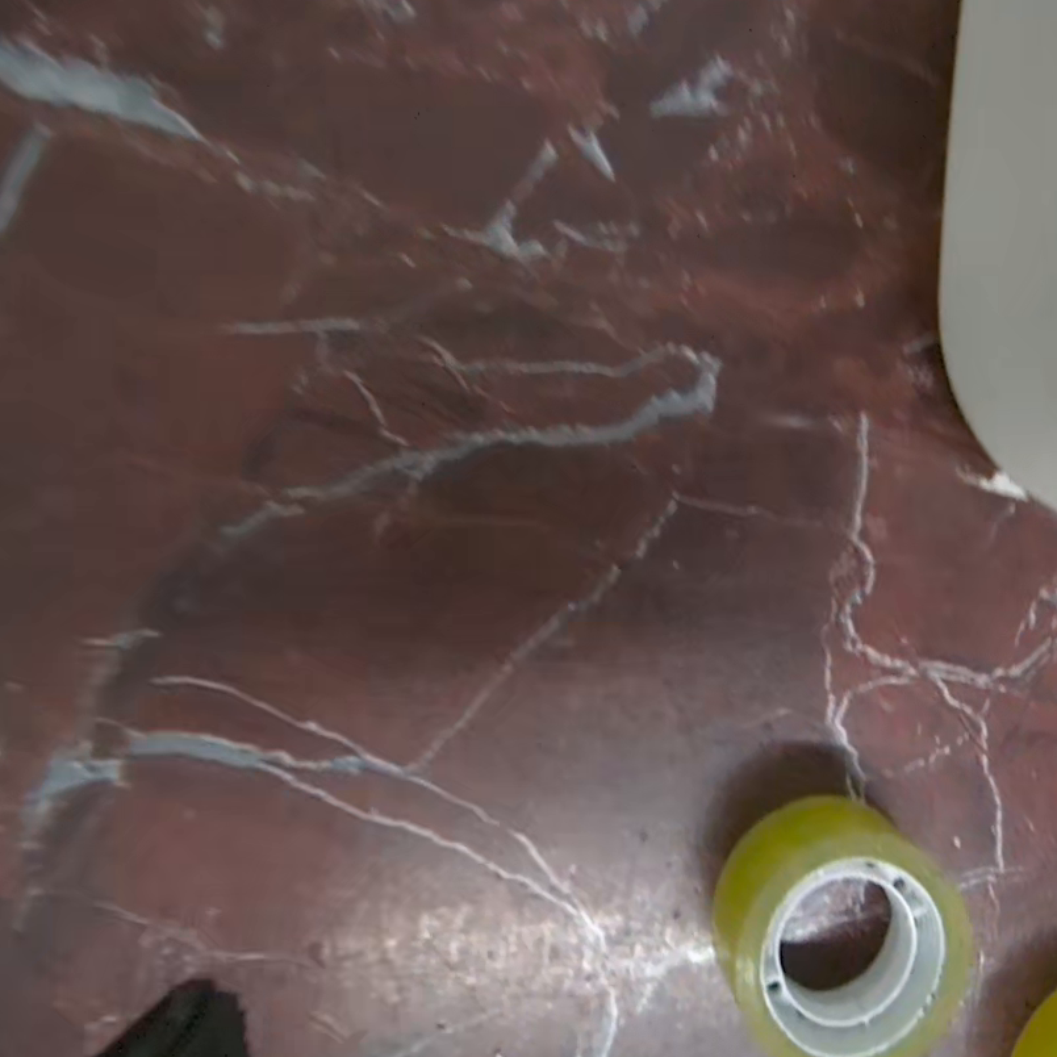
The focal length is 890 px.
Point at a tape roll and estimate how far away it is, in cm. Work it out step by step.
Pixel: (851, 1033)
Edge pixels: (745, 1019), (932, 862)
Size in the image = sqrt((932 - 745)^2 + (1019 - 862)^2) = 244 px
Actual size: about 4.3 cm
Distance from the camera = focal length * actual size / size in the image = 890 * 4.3 / 244 = 15.7 cm
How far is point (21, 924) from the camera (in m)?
0.15
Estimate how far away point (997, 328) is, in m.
0.14
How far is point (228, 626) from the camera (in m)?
0.15
